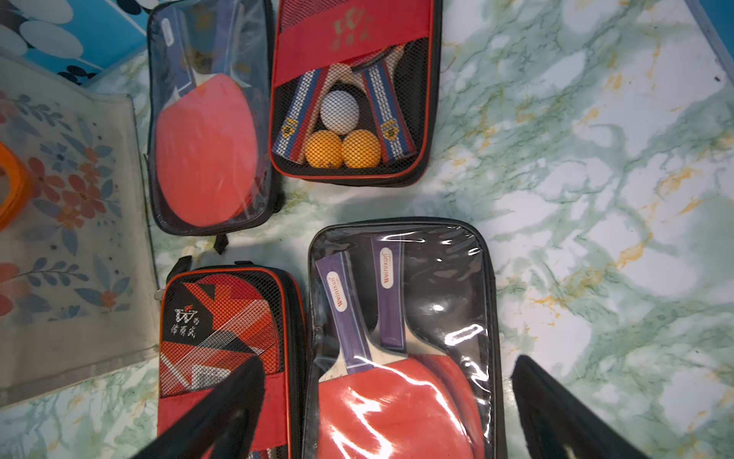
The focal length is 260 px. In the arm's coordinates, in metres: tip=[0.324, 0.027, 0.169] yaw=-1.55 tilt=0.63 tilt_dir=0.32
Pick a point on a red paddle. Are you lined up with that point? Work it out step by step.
Red paddle: pixel (388, 413)
Going straight down, the gripper lands at: (415, 308)
Gap right in the image ≈ -0.023 m
Gap up in the image ≈ -0.082 m
Image right, in the arm's axes = (cos(yaw), sin(yaw)) = (cos(-1.55), sin(-1.55)) = (0.021, -1.000)
Image up, in the arm's axes = (-sin(yaw), cos(yaw)) = (1.000, 0.021)
Move = gap right × image right + gap up × image up = -0.023 × (0.021, -1.000) + (-0.082) × (1.000, 0.021) = (-0.082, 0.021) m
Goal = tip + move = (0.324, 0.027) + (-0.082, 0.021) = (0.242, 0.048) m
Distance to move = √((-0.082)² + 0.021²) = 0.085 m
Lined up (within 0.02 m)? 0.085 ≥ 0.02, so no
